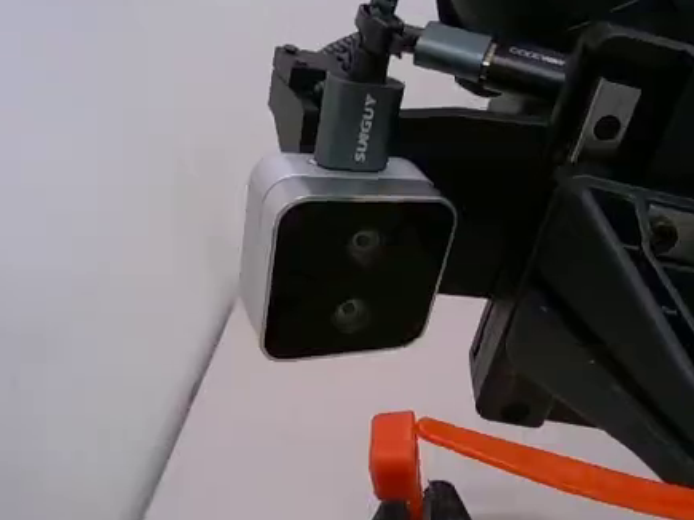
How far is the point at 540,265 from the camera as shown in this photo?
134mm

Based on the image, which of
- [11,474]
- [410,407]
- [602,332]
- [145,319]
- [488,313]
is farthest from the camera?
[145,319]

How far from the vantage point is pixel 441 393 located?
27.16 inches

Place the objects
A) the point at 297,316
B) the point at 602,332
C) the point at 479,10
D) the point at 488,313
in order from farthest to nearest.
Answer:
1. the point at 479,10
2. the point at 488,313
3. the point at 297,316
4. the point at 602,332

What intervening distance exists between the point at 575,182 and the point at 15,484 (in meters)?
0.51

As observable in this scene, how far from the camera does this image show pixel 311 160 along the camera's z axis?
13.7 cm

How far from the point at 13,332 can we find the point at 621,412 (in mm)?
524

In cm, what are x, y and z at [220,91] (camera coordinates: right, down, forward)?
(-16.9, -22.8, 88.3)

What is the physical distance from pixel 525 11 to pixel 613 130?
0.07 meters

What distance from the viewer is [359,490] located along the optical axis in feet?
1.92

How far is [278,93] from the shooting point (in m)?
0.15

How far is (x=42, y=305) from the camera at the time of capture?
0.57 m

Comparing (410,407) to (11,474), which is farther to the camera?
(410,407)

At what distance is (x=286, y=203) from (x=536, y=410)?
0.09 m

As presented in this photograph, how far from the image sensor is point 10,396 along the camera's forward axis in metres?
0.51

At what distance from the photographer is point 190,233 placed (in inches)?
35.50

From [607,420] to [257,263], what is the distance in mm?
78

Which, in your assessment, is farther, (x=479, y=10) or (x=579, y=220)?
(x=479, y=10)

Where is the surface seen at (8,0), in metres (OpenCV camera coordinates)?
(-0.302, -0.233, 0.608)

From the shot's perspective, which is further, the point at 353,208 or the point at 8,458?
the point at 8,458

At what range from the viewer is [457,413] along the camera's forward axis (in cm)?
65.2

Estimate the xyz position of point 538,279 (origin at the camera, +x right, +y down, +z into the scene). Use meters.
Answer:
(0.043, 0.004, 0.136)

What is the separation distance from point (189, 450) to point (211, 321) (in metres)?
0.25
